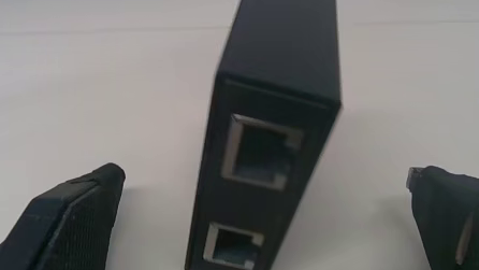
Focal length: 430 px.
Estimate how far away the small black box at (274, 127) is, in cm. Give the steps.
Real size ≈ 1.9 cm
Edges: (210, 114), (327, 138)
Size in the image = √((327 - 210)² + (138 - 114)²) = 119 px
Depth = focal length · real size / size in the image = 430 · 1.9 / 119 = 6.9 cm
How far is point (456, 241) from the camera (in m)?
0.077
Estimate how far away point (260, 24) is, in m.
0.076
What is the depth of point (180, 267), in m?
0.101
